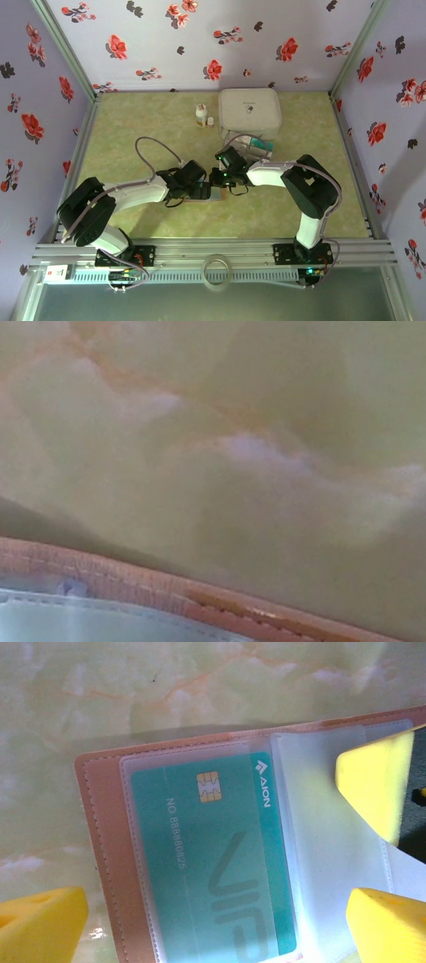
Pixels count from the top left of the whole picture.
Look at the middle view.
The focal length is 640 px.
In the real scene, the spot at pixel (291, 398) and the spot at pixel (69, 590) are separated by 2 in, point to point.
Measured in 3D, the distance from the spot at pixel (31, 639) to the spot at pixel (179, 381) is 2 in.
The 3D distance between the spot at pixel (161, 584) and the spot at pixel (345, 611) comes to 1 in.
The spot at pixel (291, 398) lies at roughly 3 in from the camera.
